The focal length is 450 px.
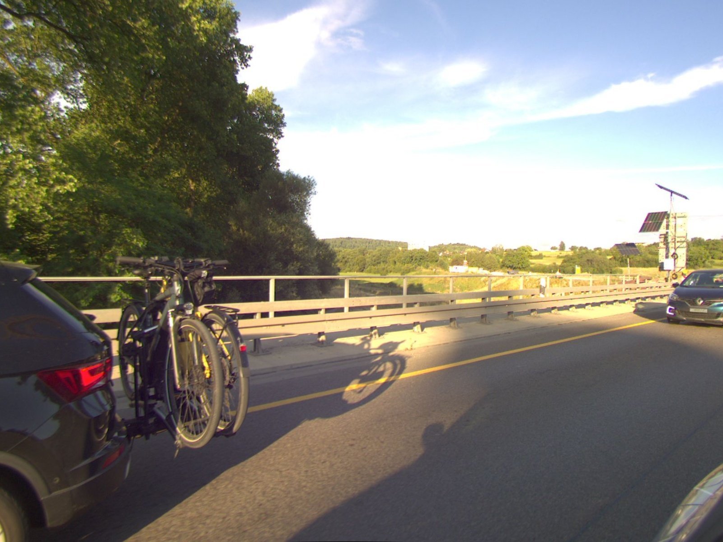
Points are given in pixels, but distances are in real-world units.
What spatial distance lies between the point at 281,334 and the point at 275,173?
3465cm

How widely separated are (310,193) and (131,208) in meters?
23.3

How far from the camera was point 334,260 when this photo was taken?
55.1 m

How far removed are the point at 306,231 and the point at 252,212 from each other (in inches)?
250

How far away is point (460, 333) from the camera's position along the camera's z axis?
9.98 meters

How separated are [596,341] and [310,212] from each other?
36.1 meters

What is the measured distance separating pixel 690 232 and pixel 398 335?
1003 inches

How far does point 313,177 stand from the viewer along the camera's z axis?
45.3 meters

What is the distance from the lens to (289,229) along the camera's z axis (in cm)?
3845

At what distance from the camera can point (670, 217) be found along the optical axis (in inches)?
1080

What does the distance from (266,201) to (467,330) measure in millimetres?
32937

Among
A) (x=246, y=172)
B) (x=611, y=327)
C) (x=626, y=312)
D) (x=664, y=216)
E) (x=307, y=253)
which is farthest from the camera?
(x=246, y=172)

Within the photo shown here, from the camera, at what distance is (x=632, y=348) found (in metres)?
8.69

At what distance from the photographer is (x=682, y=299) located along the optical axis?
12.6m

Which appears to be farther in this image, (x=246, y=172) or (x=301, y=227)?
(x=246, y=172)

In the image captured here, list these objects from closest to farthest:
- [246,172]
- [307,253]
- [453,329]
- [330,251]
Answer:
[453,329] < [307,253] < [330,251] < [246,172]

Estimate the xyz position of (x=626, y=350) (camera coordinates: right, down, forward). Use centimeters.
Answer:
(488, 141, 847)

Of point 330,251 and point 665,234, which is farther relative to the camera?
point 330,251

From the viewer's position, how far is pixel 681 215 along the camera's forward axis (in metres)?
27.0

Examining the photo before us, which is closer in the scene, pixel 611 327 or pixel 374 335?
pixel 374 335

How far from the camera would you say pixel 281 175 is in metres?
39.9

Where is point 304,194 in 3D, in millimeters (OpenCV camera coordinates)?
(-5706, -7365, 44451)

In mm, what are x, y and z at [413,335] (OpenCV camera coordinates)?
(1067, 1290, 9388)
